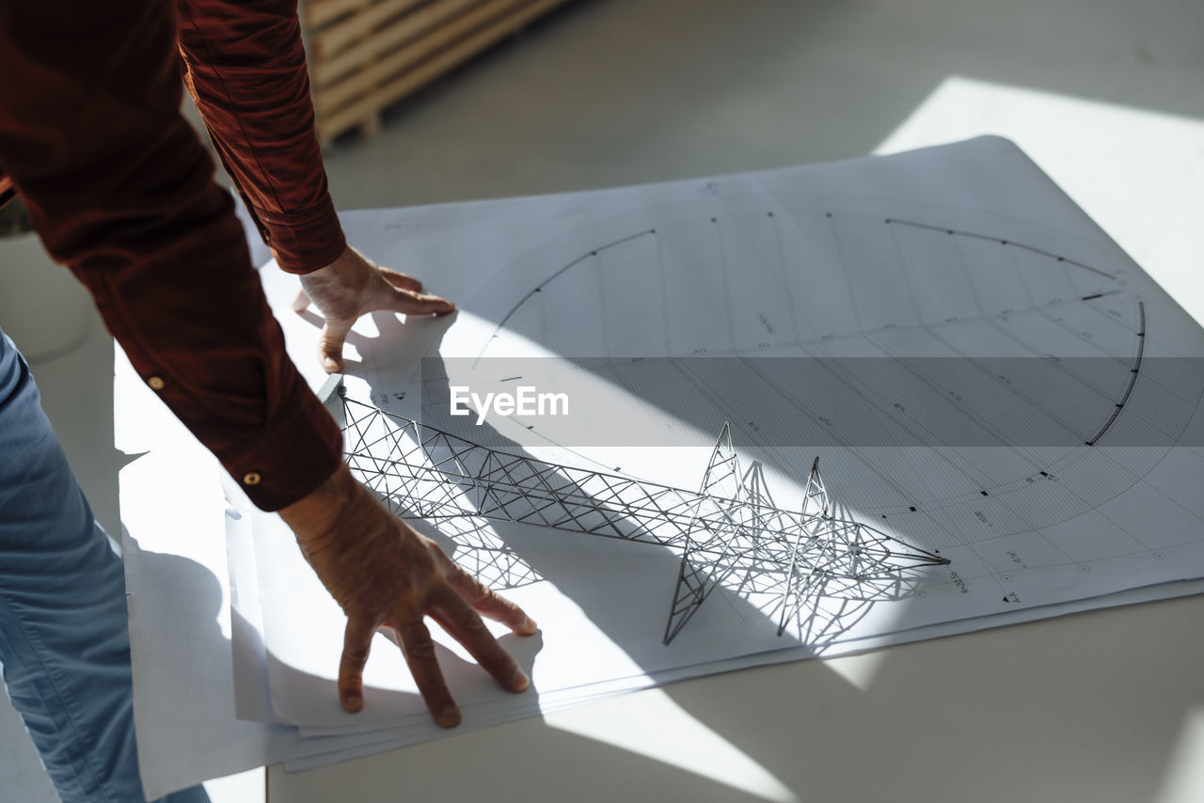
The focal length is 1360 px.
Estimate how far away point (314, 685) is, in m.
0.93
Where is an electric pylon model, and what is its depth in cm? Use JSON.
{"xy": [633, 511], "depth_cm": 105.4}
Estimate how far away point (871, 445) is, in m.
1.11
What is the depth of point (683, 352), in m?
1.22
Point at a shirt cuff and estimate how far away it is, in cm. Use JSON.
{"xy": [288, 453], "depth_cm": 86.7}
